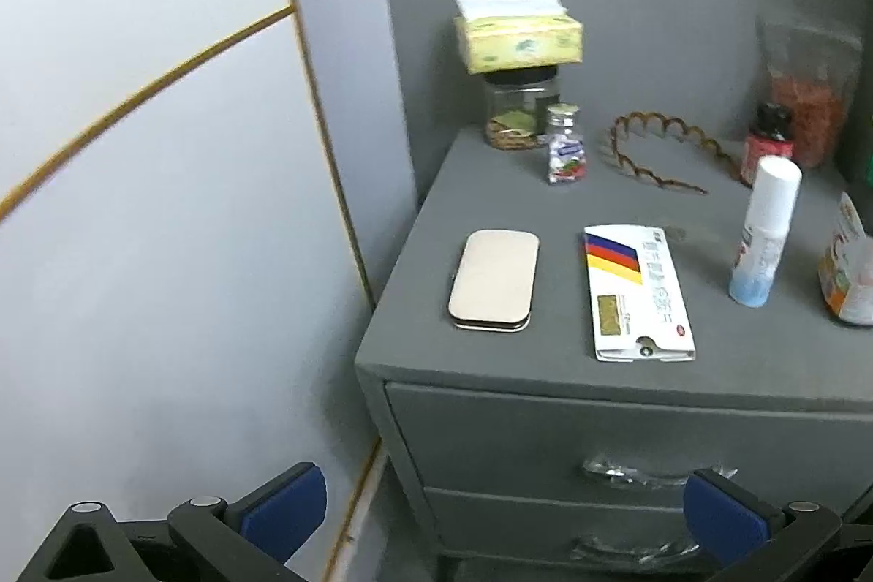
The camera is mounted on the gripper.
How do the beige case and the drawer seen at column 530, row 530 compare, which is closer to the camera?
the beige case

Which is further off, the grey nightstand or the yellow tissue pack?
the yellow tissue pack

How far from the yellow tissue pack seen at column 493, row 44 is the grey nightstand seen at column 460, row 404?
around 22.8 inches

